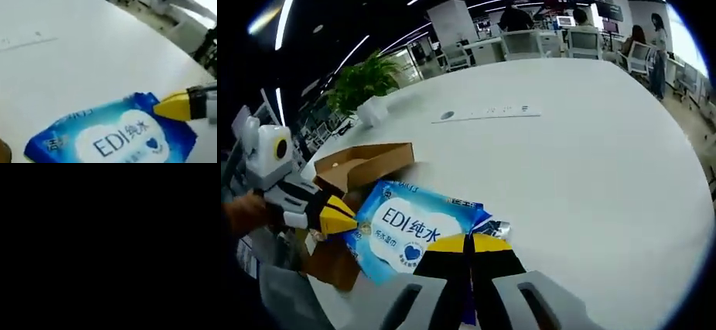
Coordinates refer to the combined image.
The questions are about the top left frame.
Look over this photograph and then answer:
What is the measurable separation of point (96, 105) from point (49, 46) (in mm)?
181

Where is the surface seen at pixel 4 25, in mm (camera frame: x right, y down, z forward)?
(-263, -157, 396)

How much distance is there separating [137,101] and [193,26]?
1.962 metres

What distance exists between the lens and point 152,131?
18.7cm

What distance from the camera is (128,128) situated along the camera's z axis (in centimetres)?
17.8

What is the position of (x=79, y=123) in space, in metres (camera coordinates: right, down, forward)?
(-0.026, 0.039, 0.160)

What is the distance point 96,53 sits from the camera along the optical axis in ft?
1.335

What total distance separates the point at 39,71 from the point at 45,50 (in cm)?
7.3

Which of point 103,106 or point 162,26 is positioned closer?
point 103,106

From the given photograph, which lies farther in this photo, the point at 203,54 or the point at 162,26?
the point at 162,26

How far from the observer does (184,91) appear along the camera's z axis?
20.9 centimetres

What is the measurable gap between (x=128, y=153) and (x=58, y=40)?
330mm

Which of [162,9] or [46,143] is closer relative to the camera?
[46,143]

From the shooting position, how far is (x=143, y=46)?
0.529m

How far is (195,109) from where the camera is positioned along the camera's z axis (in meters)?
0.179

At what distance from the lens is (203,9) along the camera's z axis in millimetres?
3523

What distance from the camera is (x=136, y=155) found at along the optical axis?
153mm
